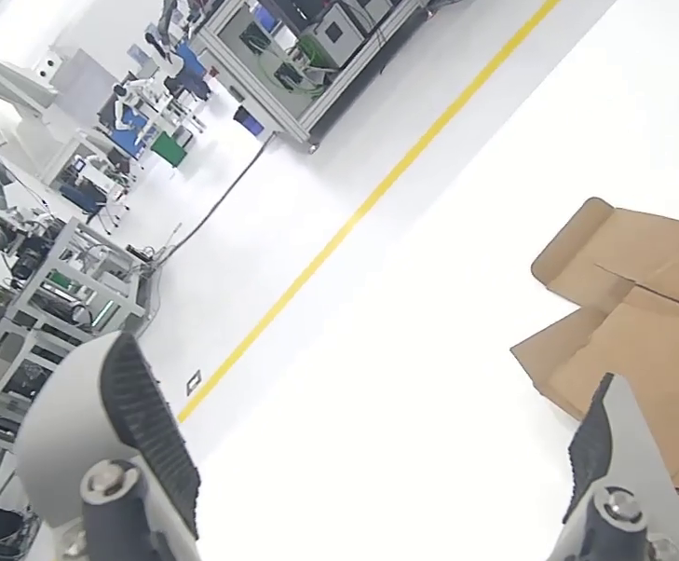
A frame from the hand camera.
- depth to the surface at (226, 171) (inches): 177.6
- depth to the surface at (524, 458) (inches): 10.4
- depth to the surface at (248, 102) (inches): 121.5
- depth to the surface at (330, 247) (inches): 84.8
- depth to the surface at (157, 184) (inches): 280.2
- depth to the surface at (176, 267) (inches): 153.3
